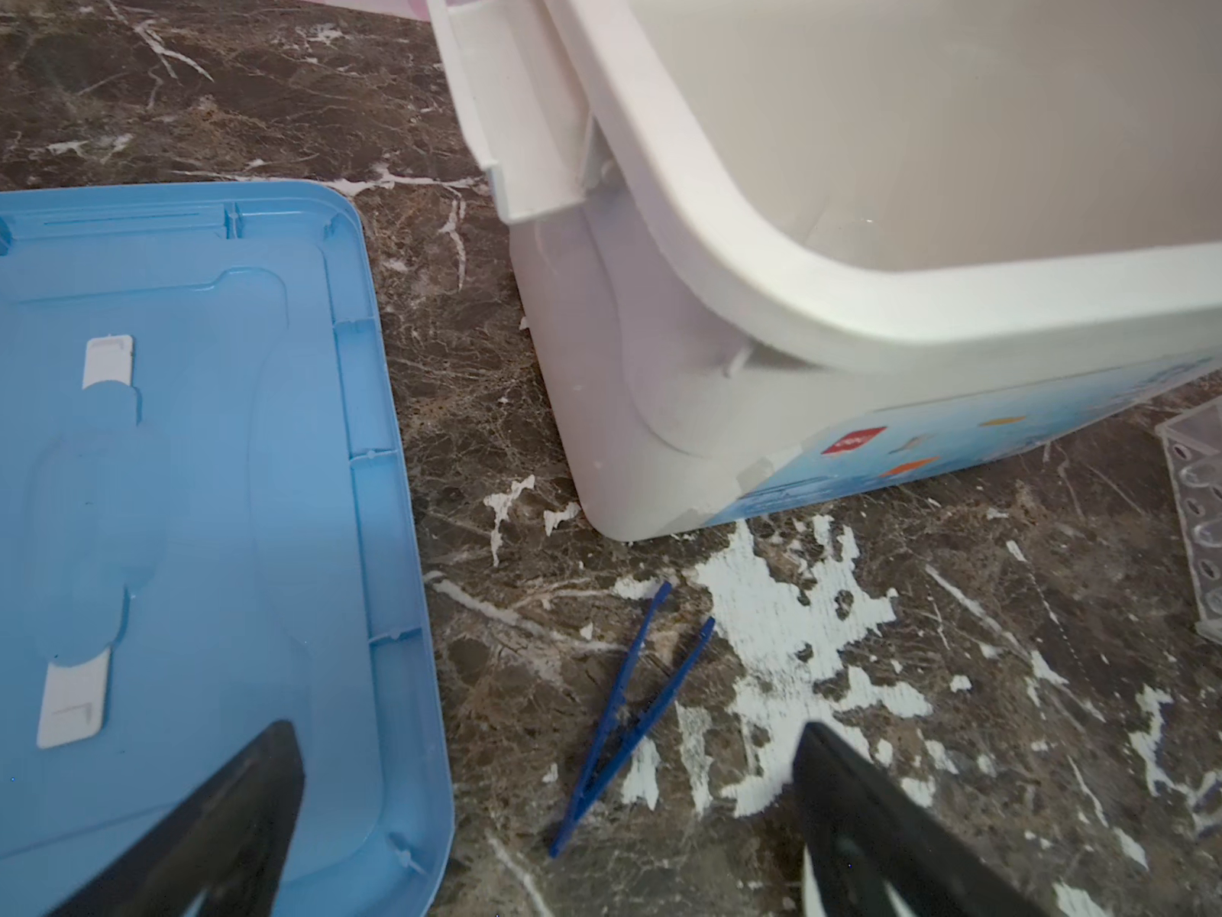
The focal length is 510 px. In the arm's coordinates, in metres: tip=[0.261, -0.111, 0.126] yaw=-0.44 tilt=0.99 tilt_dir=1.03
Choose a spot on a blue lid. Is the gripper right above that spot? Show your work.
Blue lid: at (172, 513)
Going straight down, the gripper lands at: (488, 764)
Gap right in the image ≈ -0.136 m
Gap up in the image ≈ 0.086 m
Image right, in the arm's axes = (cos(yaw), sin(yaw)) = (cos(-0.44), sin(-0.44)) = (0.905, -0.426)
Image up, in the arm's axes = (-sin(yaw), cos(yaw)) = (0.426, 0.905)
Move = gap right · image right + gap up · image up = -0.136 · (0.905, -0.426) + 0.086 · (0.426, 0.905) = (-0.086, 0.136) m
Target = tip + move = (0.261, -0.111) + (-0.086, 0.136) = (0.175, 0.025) m
Distance to move = √((-0.086)² + 0.136²) = 0.161 m
Lined up (within 0.02 m)? 0.161 ≥ 0.02, so no
